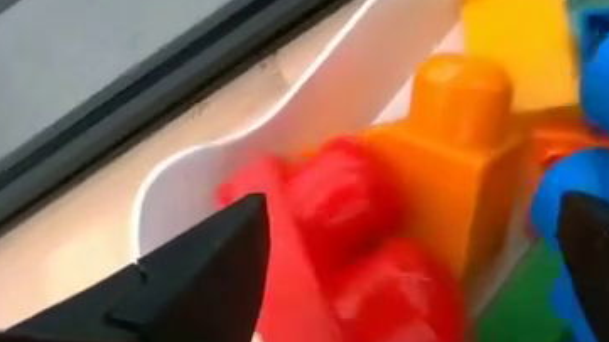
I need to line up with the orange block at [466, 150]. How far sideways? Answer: 0.6 in to the right
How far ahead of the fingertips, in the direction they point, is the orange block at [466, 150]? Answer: 0.9 in
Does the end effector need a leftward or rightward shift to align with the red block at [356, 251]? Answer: Left
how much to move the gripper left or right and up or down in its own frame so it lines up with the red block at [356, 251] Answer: 0.4 in to the left and 0.8 in down
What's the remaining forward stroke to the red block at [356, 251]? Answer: 0.6 in
